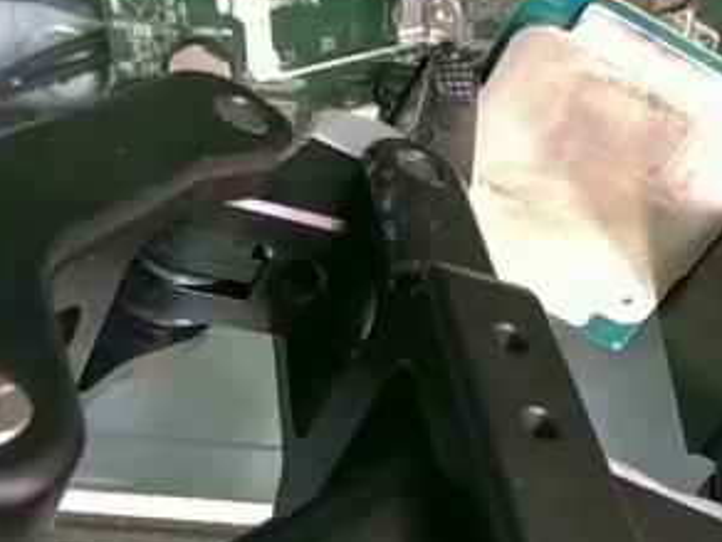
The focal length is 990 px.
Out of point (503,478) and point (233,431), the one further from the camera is point (233,431).
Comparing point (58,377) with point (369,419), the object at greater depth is point (369,419).
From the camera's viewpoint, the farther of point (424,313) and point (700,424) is point (700,424).
